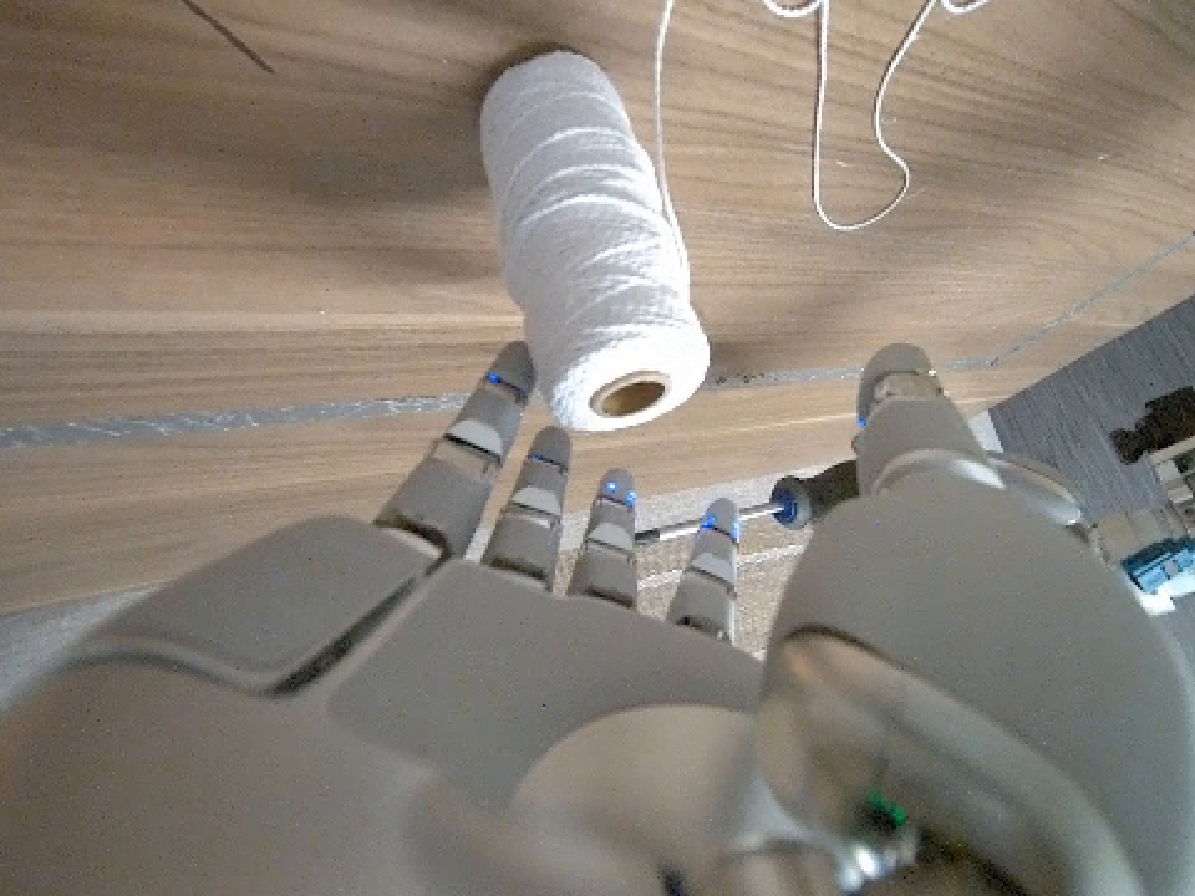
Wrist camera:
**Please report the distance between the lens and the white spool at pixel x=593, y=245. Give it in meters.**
0.151 m from the camera.

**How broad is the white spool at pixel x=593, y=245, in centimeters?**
That'd be about 5.1 cm.

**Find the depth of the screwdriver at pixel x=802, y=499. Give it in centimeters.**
33.4 cm from the camera.

